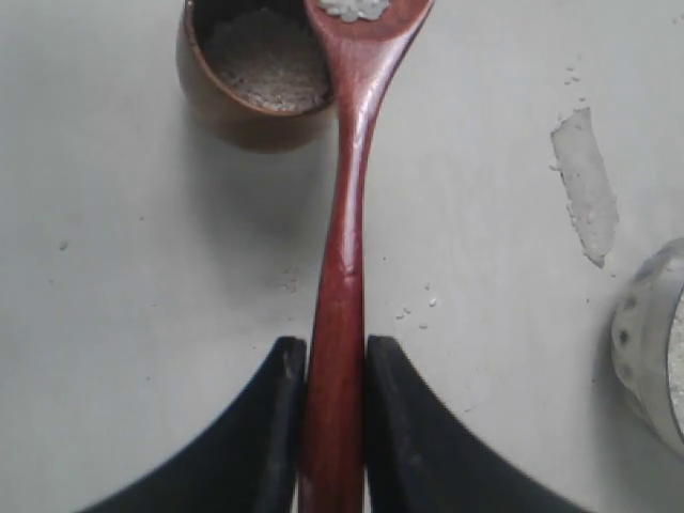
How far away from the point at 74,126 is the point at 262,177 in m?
0.088

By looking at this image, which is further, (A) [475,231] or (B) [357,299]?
(A) [475,231]

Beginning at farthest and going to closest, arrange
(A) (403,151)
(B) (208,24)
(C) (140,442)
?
(A) (403,151)
(C) (140,442)
(B) (208,24)

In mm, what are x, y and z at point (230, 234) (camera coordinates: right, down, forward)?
(-54, 0, 259)

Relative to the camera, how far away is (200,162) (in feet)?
0.840

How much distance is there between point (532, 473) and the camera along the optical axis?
297mm

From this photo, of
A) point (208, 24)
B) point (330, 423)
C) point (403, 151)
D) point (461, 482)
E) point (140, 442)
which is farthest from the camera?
point (403, 151)

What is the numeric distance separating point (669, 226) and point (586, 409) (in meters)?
0.122

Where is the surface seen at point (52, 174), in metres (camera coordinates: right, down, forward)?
(-0.130, -0.027, 0.240)

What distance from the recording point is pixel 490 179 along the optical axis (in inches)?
11.60

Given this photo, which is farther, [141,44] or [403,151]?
[403,151]

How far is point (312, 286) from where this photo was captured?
0.268 metres

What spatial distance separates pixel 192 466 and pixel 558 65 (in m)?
0.307

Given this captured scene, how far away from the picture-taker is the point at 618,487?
31.1cm

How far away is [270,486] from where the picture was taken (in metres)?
0.065

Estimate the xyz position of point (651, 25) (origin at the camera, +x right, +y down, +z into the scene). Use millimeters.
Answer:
(189, -127, 323)

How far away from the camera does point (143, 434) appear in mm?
247

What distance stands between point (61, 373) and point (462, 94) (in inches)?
9.59

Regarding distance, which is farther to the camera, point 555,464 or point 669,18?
point 669,18

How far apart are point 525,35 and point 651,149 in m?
0.105

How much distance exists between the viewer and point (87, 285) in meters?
0.242

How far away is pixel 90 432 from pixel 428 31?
0.261 meters

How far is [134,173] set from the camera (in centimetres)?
24.9
